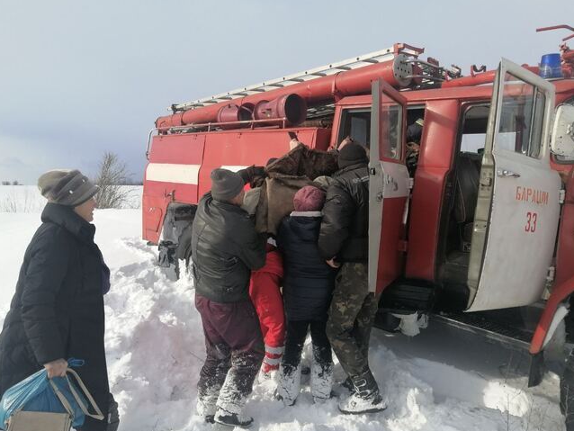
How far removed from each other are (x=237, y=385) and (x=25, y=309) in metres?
1.42

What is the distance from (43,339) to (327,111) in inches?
161

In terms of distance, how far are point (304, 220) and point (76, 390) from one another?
5.64 feet

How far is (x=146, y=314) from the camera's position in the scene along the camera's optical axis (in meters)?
4.20

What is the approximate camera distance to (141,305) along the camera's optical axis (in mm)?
4466

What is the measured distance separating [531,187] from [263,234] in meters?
1.85

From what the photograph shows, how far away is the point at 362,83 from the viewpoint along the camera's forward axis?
418 cm

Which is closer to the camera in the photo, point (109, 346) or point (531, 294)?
point (531, 294)

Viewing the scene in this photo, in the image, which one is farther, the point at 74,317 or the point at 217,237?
the point at 217,237

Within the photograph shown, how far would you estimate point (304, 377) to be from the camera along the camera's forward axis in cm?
355

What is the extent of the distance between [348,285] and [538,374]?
52.8 inches

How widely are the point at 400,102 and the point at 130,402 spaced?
3.04m

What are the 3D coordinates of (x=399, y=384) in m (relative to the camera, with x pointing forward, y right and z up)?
(3.28, 0.88, -1.33)

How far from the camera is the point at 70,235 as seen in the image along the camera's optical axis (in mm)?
2231

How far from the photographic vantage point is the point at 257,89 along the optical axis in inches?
228

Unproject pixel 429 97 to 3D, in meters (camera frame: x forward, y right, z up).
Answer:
(3.42, 1.17, 0.97)

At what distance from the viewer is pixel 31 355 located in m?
2.21

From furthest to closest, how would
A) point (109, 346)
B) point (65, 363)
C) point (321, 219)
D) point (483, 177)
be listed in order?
point (109, 346)
point (321, 219)
point (483, 177)
point (65, 363)

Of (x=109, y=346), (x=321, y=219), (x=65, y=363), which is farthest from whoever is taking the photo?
(x=109, y=346)

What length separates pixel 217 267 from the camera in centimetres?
286

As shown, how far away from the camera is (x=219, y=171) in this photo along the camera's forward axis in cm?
287

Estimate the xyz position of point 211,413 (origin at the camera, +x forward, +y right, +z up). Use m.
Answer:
(2.95, -0.52, -1.38)
